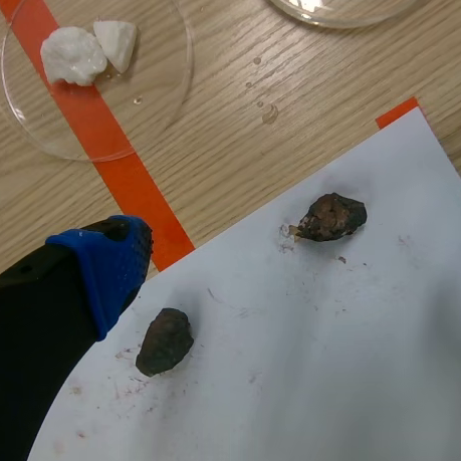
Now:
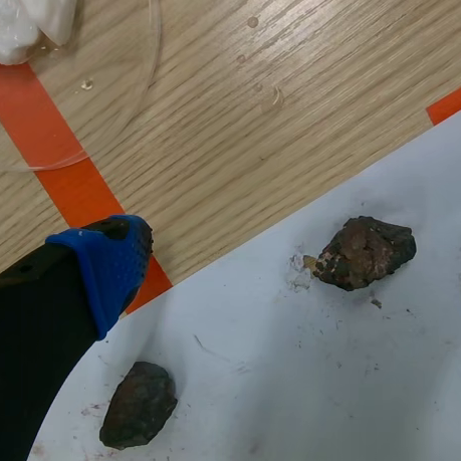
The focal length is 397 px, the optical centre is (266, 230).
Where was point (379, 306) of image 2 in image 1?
[344, 262]
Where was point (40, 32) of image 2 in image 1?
[109, 64]
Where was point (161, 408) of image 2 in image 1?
[182, 342]
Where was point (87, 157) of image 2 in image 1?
[134, 152]
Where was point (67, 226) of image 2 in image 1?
[115, 204]
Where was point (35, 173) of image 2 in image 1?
[94, 163]
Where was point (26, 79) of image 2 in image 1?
[93, 96]
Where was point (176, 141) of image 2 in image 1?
[200, 140]
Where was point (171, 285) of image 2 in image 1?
[193, 248]
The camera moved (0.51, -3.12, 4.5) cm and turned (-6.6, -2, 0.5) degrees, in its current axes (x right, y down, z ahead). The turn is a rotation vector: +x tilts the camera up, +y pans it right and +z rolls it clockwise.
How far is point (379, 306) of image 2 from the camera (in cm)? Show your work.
Match in image 1: (344, 262)
Lens distortion: small
Corrected for the turn = (344, 262) rotated by (6.6, 2, -0.5) degrees = (358, 216)
Shift in y = 216 - 306 = -90 px
Pixels from centre = 216 - 230 = -14 px
Depth = (focal length * move down - pixels from centre * move ahead) / shift = (397 * (-3.12) - (-14) * 4.5) / (-90) = (-1238.64 - (-63)) / (-90) = -1175.64 / (-90) = 13.1 cm
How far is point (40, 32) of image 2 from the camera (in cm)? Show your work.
Match in image 1: (109, 64)
Lens distortion: small
Corrected for the turn = (109, 64) rotated by (6.6, 2, -0.5) degrees = (115, 11)
Shift in x = 115 - 40 = 75 px
Pixels from centre = 115 - 266 = -151 px
Depth = (focal length * move right - pixels from centre * move ahead) / shift = (397 * 0.51 - (-151) * 4.5) / 75 = (202.47 - (-679.5)) / 75 = 881.97 / 75 = 11.8 cm
